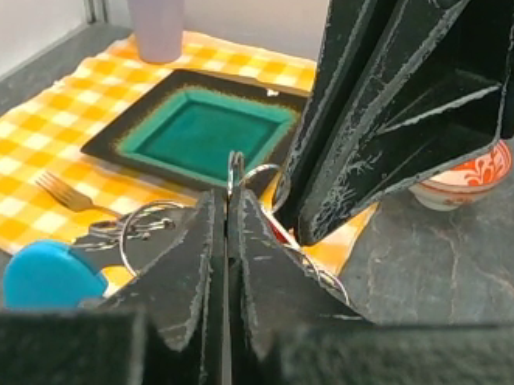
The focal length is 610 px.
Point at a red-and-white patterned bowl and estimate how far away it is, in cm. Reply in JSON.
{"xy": [463, 185], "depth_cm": 54.9}
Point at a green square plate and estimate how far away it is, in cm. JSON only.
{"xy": [180, 131], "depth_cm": 69.9}
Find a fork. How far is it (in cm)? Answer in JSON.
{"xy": [48, 182], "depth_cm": 63.3}
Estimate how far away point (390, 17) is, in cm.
18.2
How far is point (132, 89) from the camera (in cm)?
79.0
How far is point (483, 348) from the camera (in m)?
0.033
